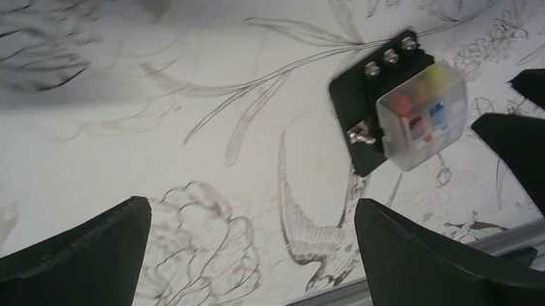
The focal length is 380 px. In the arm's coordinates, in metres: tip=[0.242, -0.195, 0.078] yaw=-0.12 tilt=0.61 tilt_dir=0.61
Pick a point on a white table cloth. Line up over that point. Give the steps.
White table cloth: pixel (187, 118)
Where the gripper would land: (182, 135)
Offset right in the picture ≈ 0.003 m
Offset up in the picture ≈ 0.009 m
Picture right, in the arm's axes = (cos(yaw), sin(yaw)) = (cos(-0.12), sin(-0.12)) = (0.993, -0.120)
Picture up, in the arm's axes = (-sin(yaw), cos(yaw)) = (0.120, 0.993)
Move = offset right × picture right + offset up × picture up = 0.003 × (0.993, -0.120) + 0.009 × (0.120, 0.993) = (0.004, 0.009) m
New position = tip + move = (0.242, -0.195) + (0.004, 0.009) = (0.246, -0.186) m
Distance to move = √(0.004² + 0.009²) = 0.010 m
Already lined up (within 0.02 m)? 0.010 < 0.02, so yes
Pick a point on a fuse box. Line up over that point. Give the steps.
Fuse box: pixel (401, 107)
Where the gripper would land: (182, 135)
Offset right in the picture ≈ 0.128 m
Offset up in the picture ≈ 0.004 m
Picture right, in the arm's axes = (cos(yaw), sin(yaw)) = (cos(-0.12), sin(-0.12)) = (0.993, -0.120)
Picture up, in the arm's axes = (-sin(yaw), cos(yaw)) = (0.120, 0.993)
Move = offset right × picture right + offset up × picture up = 0.128 × (0.993, -0.120) + 0.004 × (0.120, 0.993) = (0.128, -0.011) m
New position = tip + move = (0.242, -0.195) + (0.128, -0.011) = (0.370, -0.206) m
Distance to move = √(0.128² + (-0.011)²) = 0.128 m
Already lined up (within 0.02 m)? 0.128 ≥ 0.02, so no
